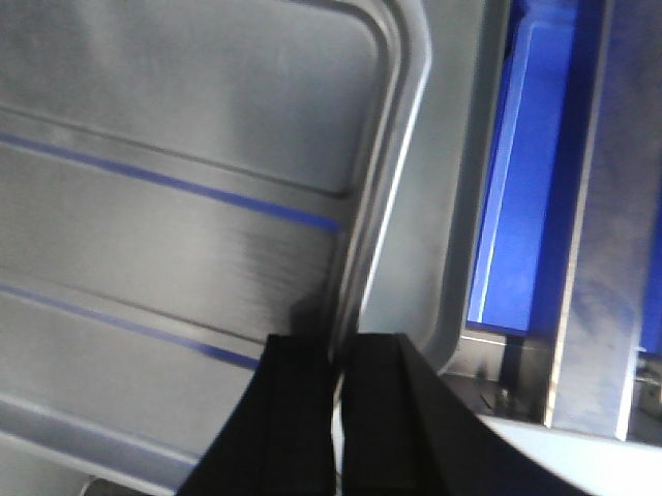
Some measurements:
Operator: How far does the camera sit from the spot at pixel (x=398, y=22) (metres)? Reply in plain English.
Robot: The depth is 0.124 metres.
Operator: Does the camera see the spot at pixel (x=455, y=107) from a shorter distance than the spot at pixel (x=479, y=428)?
Robot: No
Operator: distance camera the spot at pixel (x=377, y=386)
(in metres) Reply in plain English.
Robot: Roughly 0.092 metres from the viewpoint.
Operator: I'd like the distance from the camera to the spot at pixel (x=94, y=403). (in metres) Reply in plain English.
Robot: Depth: 0.154 metres.
Operator: How much distance lies between the spot at pixel (x=181, y=463) and the spot at pixel (x=455, y=107), point to point (metres)? Reply in plain English.
Robot: I get 0.183 metres.
Operator: dist the spot at pixel (x=94, y=403) to the spot at pixel (x=177, y=278) (metres)? Reply in plain English.
Robot: About 0.050 metres.
Operator: Looking at this photo, what's the depth of the spot at pixel (x=177, y=278) (metres)? Reply in plain English.
Robot: Maybe 0.140 metres.
